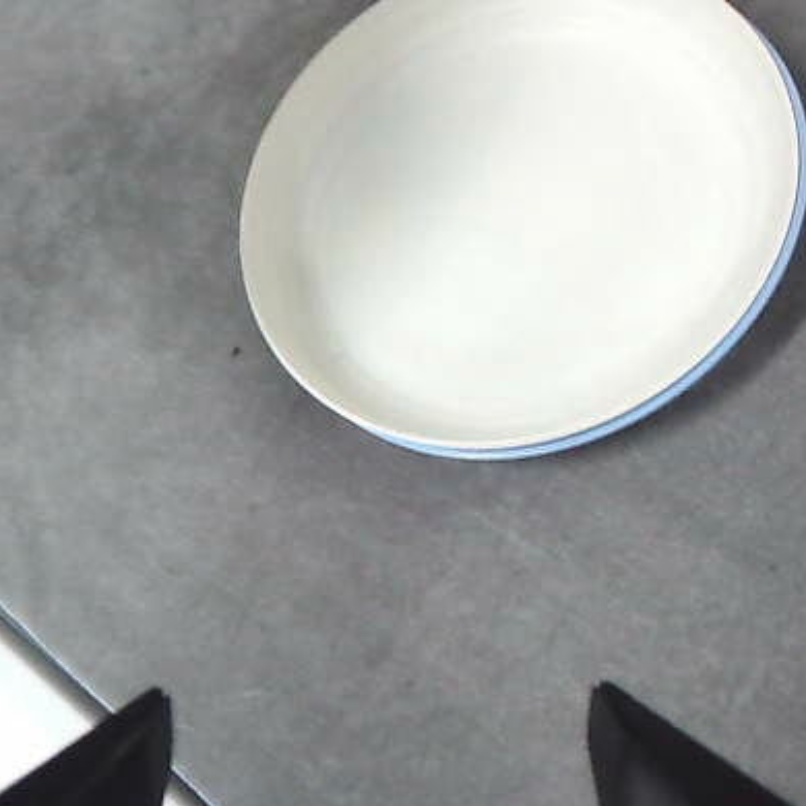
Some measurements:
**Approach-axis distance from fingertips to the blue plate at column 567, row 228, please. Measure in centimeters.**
26.3 cm

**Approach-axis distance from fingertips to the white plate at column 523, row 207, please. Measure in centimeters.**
27.7 cm

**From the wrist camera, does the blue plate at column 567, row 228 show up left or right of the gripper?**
right

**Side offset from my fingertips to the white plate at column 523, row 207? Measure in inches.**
2.3 in to the right

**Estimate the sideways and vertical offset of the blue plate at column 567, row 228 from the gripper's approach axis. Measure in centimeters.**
7.2 cm to the right; 3.8 cm up

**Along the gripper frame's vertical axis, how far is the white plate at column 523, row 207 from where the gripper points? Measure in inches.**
1.7 in up

